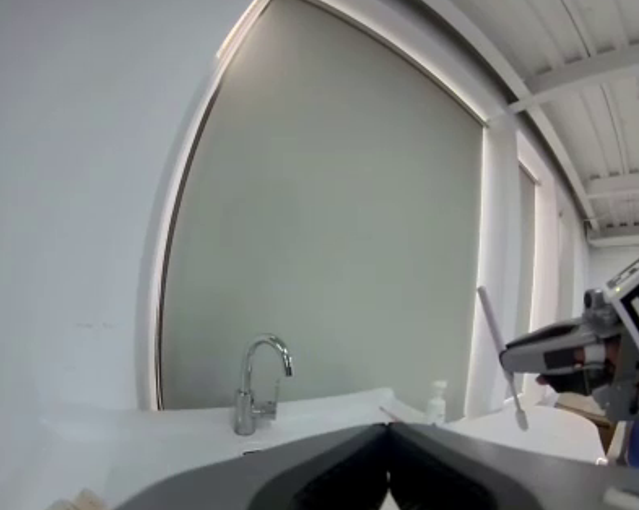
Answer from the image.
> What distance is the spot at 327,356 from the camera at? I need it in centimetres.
82.7 centimetres
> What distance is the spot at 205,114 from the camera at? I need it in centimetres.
78.9 centimetres
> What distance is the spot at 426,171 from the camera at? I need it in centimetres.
117.5 centimetres
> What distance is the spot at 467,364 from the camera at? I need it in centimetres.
118.3 centimetres
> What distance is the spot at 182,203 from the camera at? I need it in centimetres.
73.0 centimetres
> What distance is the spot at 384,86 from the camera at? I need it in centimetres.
112.4 centimetres
